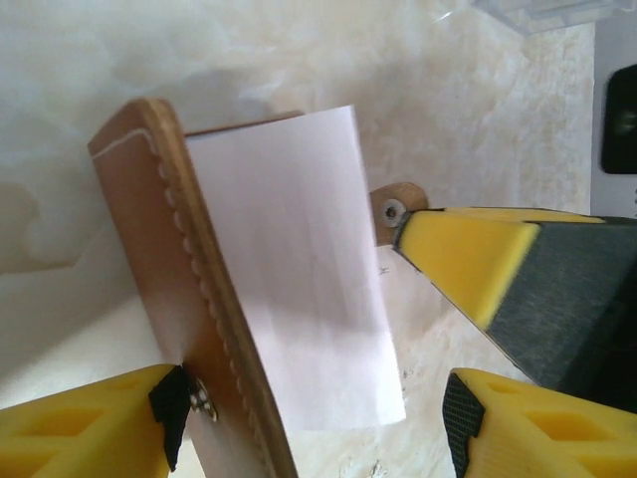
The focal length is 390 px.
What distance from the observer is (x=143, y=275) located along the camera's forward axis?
0.345 feet

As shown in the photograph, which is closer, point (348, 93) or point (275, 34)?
point (275, 34)

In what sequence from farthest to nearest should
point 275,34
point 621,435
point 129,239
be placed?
point 275,34 > point 129,239 > point 621,435

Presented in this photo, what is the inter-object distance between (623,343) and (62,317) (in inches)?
6.43

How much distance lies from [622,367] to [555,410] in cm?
7.0

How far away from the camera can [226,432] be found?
8.9cm

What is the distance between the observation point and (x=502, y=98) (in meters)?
0.287

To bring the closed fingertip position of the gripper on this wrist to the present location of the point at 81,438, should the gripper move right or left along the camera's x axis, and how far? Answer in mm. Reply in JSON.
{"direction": "left", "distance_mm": 36}

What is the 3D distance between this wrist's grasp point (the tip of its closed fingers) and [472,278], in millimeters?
60

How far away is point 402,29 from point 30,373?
0.689ft

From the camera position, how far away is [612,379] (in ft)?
0.388

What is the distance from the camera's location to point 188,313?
0.082 m

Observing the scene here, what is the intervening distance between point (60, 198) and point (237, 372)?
0.236 feet

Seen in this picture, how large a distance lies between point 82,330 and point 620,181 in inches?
24.65

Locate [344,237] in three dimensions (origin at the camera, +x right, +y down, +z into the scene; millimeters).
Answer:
(10, -2, 122)

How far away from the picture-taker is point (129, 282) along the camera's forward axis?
0.118 m

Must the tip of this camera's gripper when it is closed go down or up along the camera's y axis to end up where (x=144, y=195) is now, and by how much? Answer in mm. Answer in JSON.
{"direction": "up", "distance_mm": 44}

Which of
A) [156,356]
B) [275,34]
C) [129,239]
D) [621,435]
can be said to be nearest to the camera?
[621,435]

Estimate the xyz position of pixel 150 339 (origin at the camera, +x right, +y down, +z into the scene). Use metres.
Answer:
(-0.051, 0.031, 0.123)

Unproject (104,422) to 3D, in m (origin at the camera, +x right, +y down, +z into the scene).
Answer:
(-0.035, 0.030, 0.065)

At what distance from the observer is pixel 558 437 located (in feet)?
0.234

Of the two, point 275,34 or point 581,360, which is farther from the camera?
point 275,34

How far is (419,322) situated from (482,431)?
6.41 inches

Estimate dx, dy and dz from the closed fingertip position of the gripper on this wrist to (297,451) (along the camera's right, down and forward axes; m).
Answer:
(-0.007, 0.059, 0.079)

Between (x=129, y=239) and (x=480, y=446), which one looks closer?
(x=480, y=446)

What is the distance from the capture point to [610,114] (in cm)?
15.4

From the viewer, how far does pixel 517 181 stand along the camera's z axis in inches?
12.64
